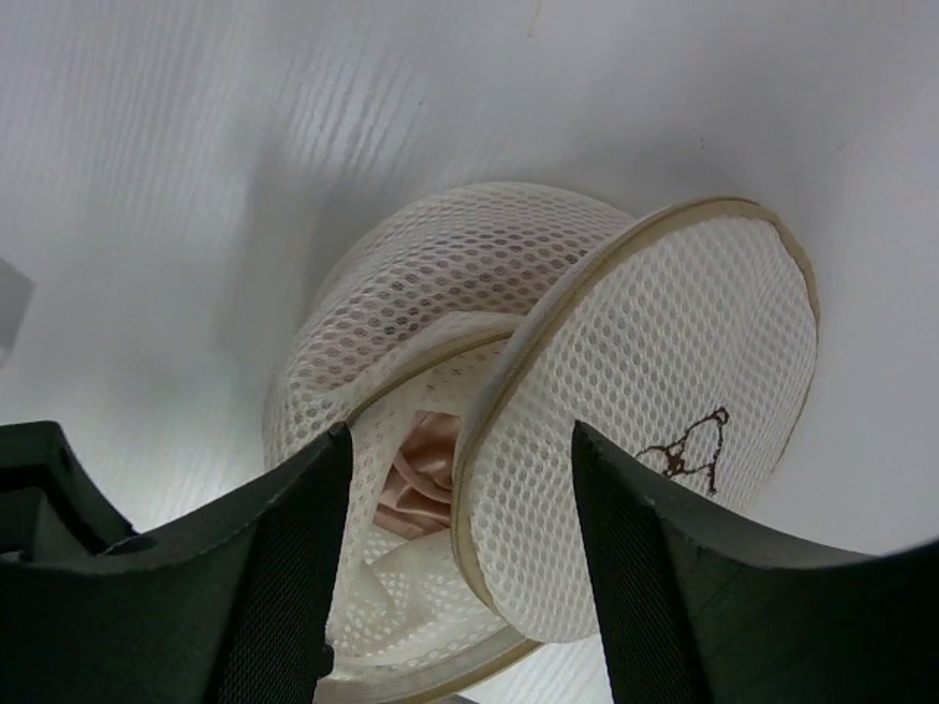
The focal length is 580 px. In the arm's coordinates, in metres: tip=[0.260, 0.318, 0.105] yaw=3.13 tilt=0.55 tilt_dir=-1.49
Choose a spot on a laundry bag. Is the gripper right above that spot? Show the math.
Laundry bag: at (503, 314)
Going straight down, the gripper lands at: (463, 402)
Offset right in the image ≈ 0.012 m
Offset up in the image ≈ 0.021 m
Image right, in the arm's axes = (cos(yaw), sin(yaw)) = (cos(3.13), sin(3.13)) = (-1.000, 0.012)
Image up, in the arm's axes = (-sin(yaw), cos(yaw)) = (-0.012, -1.000)
Move = offset right × image right + offset up × image up = 0.012 × (-1.000, 0.012) + 0.021 × (-0.012, -1.000) = (-0.012, -0.021) m
New position = tip + move = (0.260, 0.318) + (-0.012, -0.021) = (0.248, 0.297) m
Length of the move = √((-0.012)² + (-0.021)²) = 0.024 m
Lined up (within 0.02 m)? 0.024 ≥ 0.02, so no
